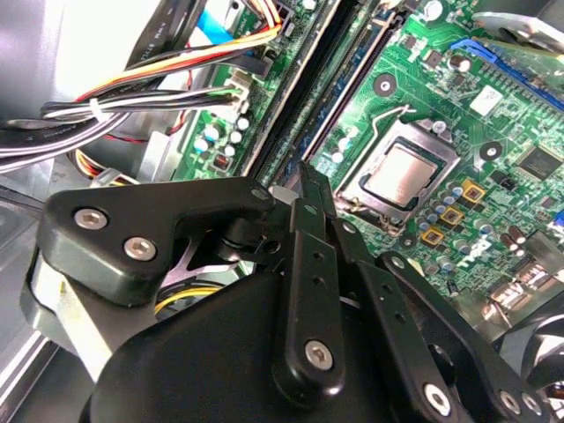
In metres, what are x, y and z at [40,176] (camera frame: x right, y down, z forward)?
(-0.118, -0.016, 0.170)

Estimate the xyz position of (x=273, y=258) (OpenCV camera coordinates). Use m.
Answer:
(-0.002, 0.016, 0.111)

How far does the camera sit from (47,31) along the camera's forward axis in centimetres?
19.1

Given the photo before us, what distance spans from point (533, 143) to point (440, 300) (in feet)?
0.46

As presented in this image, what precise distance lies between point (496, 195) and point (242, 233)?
0.18 m

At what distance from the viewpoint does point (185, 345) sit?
6.3 cm

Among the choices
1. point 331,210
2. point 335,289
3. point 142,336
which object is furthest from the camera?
point 331,210

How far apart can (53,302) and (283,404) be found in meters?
0.06

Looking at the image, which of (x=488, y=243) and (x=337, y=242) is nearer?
(x=337, y=242)

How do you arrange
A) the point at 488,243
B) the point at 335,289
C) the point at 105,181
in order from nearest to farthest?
1. the point at 335,289
2. the point at 105,181
3. the point at 488,243

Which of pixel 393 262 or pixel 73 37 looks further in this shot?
pixel 73 37

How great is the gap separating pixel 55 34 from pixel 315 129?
6.06 inches

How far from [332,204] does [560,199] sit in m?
0.17

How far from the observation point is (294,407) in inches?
2.41

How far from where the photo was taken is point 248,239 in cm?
11.2

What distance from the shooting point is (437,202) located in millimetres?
213

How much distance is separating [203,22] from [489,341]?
254mm

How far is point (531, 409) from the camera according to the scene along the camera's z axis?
3.21 inches

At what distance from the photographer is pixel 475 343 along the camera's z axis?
0.10m

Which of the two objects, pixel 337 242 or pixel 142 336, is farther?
pixel 337 242

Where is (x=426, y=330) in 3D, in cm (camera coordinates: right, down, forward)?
(4.4, 3.7, 10.6)

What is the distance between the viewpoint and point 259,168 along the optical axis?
0.21 metres

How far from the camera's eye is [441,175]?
203 mm
